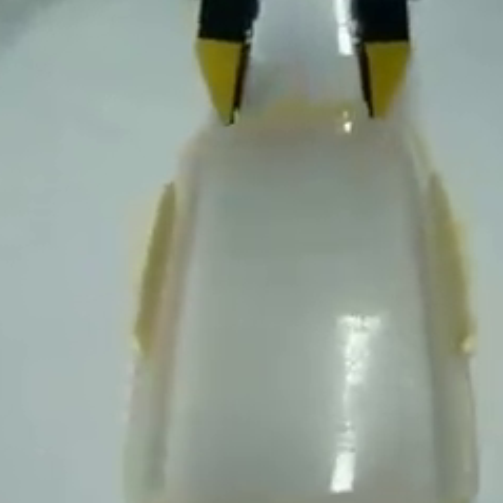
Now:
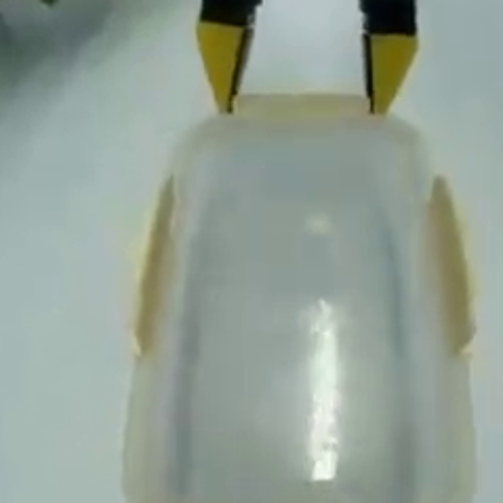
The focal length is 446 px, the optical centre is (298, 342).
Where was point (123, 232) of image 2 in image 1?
hidden
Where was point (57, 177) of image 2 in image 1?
out of view
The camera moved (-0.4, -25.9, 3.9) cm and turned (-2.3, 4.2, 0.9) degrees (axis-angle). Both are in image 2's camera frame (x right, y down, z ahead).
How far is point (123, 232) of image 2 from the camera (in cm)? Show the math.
Same point in image 1: hidden, so can't triangulate
Depth ≈ 24.2 cm
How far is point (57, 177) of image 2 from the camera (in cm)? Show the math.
Same point in image 1: out of view, so can't triangulate
Depth ≈ 26.2 cm
